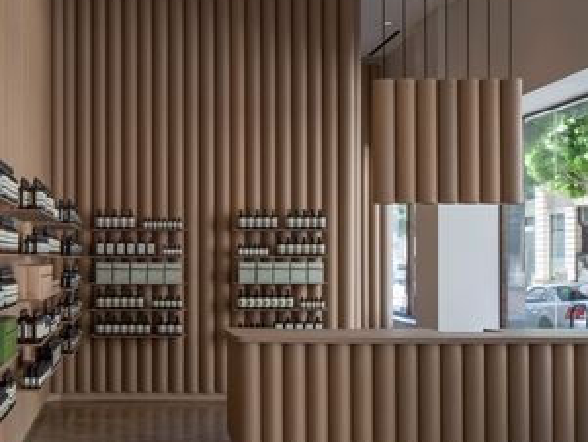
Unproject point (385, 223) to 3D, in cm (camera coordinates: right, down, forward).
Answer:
(107, 5, 1124)

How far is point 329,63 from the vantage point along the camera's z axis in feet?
33.7

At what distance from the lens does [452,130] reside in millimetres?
7207

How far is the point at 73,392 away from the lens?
376 inches

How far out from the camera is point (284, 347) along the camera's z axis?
6.97 m

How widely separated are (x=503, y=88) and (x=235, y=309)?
3888mm

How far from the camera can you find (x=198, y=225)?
9852 millimetres

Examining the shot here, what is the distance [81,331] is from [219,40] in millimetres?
3575

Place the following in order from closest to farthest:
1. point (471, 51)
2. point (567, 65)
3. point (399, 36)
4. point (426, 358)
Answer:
point (426, 358) → point (567, 65) → point (471, 51) → point (399, 36)

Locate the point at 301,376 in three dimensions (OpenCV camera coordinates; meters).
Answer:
(0.05, 1.19, 6.92)

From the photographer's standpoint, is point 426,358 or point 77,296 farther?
point 77,296

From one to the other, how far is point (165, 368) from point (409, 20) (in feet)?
19.9

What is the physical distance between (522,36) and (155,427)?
552 centimetres

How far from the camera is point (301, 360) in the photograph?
692cm

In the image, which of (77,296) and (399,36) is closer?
(77,296)

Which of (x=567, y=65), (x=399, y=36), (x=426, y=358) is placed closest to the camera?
(x=426, y=358)

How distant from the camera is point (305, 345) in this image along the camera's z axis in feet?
22.8

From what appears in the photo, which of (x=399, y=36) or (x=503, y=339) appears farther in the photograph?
(x=399, y=36)

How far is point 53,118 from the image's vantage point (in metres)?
9.70

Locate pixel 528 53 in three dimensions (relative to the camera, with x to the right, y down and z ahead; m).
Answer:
(2.32, -1.69, 9.81)

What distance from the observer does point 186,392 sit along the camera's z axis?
9744 millimetres

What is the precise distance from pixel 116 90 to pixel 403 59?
16.7ft

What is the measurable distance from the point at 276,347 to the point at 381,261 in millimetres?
4458
